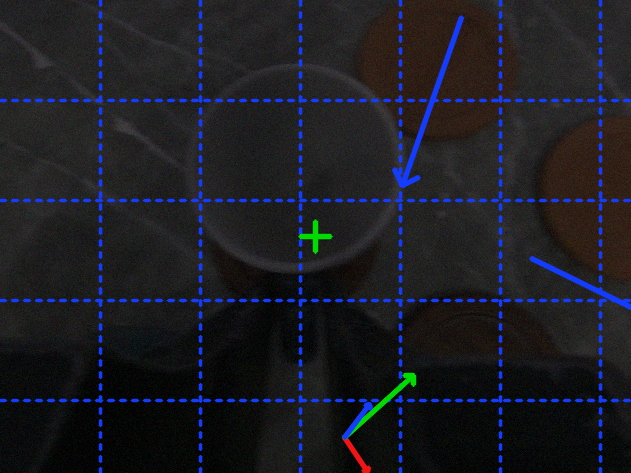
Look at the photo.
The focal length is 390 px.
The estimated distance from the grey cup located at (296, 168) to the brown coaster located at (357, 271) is 6.6cm.
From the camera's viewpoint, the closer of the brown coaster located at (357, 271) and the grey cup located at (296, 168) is the grey cup.
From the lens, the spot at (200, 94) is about 23.0cm away.
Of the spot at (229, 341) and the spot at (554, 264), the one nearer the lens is the spot at (229, 341).
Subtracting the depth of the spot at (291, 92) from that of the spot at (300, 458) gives 5.9cm.
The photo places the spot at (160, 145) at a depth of 22.6cm.
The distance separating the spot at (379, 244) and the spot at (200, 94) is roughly 13.8cm.
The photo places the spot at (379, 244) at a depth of 21.0cm.
